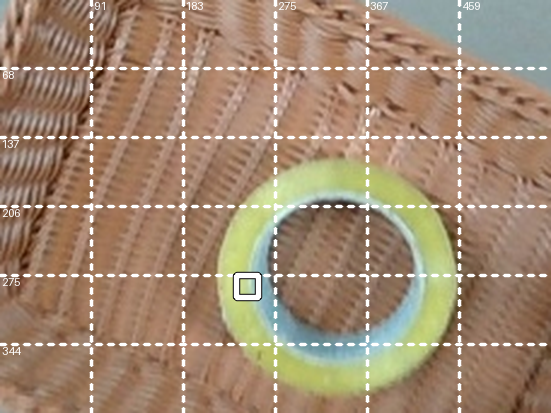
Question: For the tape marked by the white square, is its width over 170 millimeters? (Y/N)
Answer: N

